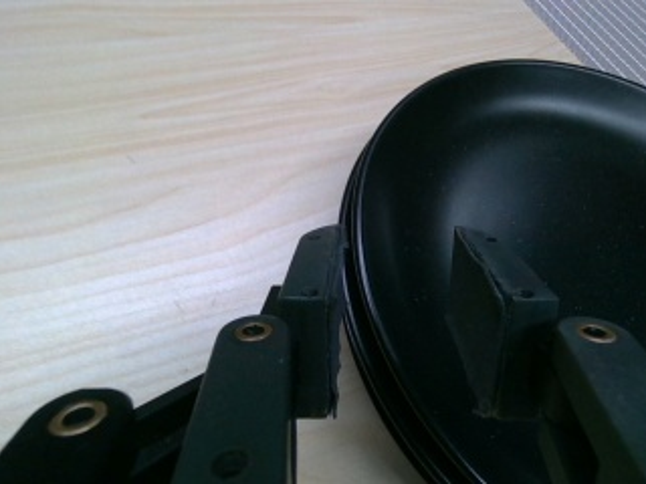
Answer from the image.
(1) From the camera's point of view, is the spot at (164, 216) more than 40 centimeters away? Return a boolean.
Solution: False
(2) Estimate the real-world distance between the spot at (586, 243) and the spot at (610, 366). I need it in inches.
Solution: 6.2 inches.
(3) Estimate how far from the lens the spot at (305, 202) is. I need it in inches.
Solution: 8.0 inches.
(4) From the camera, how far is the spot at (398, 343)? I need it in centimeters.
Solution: 11.9 centimeters.
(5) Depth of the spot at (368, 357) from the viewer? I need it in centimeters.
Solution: 11.7 centimeters.
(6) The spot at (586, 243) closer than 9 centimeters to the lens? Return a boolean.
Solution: False
